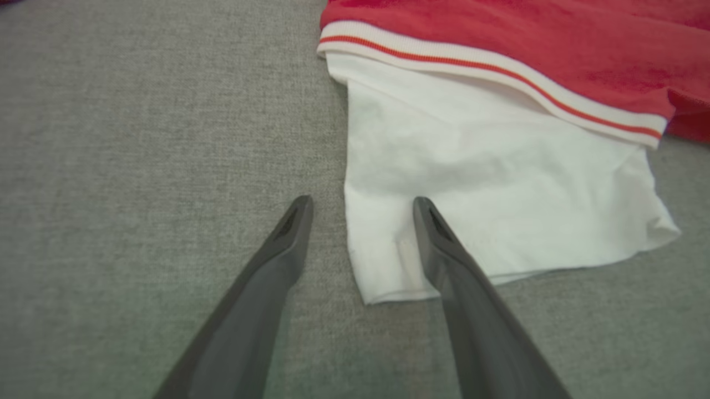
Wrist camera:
Between the surface at x=60, y=359 and the surface at x=437, y=90, the one that comes first in depth is the surface at x=60, y=359.
Measured point to point, the surface at x=460, y=128 and the white panel at pixel x=471, y=194 are 2.8 centimetres apart.
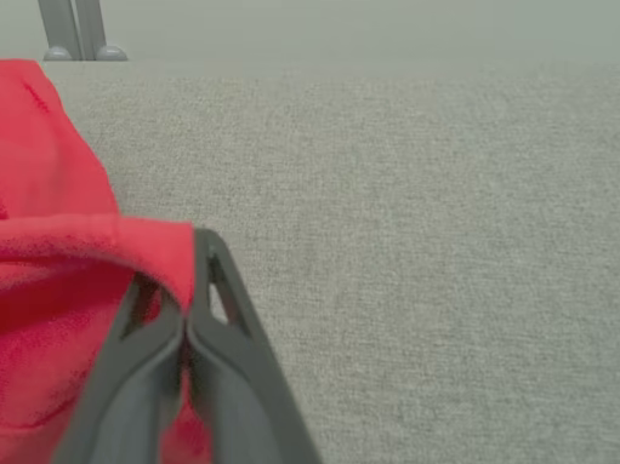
Between the surface at x=251, y=103 and the surface at x=442, y=251, the one that comes first in depth is the surface at x=442, y=251.
Measured point to point, the surface at x=337, y=435 and the surface at x=519, y=166 are 18.0 centimetres apart.
